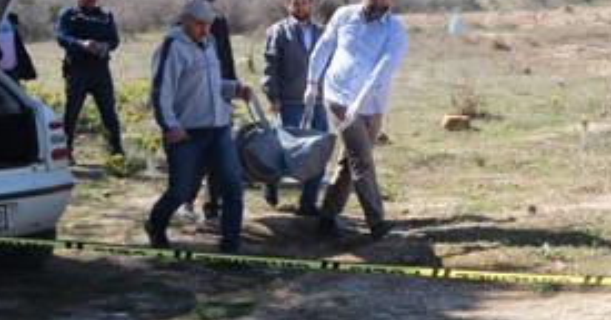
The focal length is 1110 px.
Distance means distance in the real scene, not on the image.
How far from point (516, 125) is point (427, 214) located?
501cm

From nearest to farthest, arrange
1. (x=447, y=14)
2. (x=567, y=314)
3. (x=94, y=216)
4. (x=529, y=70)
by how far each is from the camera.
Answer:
1. (x=567, y=314)
2. (x=94, y=216)
3. (x=529, y=70)
4. (x=447, y=14)

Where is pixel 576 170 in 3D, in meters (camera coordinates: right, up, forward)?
(2.56, -0.10, 10.33)

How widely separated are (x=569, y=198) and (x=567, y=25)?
27.7m

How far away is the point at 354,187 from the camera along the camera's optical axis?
7.95m

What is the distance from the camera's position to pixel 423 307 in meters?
6.30

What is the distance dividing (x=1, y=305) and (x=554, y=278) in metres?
3.14

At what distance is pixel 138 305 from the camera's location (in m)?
6.46

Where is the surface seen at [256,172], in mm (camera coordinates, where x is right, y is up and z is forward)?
(-336, -84, 7728)

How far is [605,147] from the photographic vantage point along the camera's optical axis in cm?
1151

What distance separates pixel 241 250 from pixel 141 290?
104cm

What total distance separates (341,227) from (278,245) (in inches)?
20.2

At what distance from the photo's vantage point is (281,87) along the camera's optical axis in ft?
28.6

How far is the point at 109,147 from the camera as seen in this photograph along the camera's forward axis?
11426 millimetres

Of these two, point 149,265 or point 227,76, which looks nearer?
point 149,265

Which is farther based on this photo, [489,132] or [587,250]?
[489,132]

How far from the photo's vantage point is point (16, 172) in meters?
6.59

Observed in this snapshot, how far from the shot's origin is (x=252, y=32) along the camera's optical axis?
36.4m

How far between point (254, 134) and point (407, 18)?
33613 millimetres

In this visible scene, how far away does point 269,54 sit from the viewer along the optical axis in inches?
341

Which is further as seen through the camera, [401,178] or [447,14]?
[447,14]

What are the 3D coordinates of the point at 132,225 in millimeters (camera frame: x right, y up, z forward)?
(-1318, -499, 8567)

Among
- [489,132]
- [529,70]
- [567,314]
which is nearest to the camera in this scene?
[567,314]
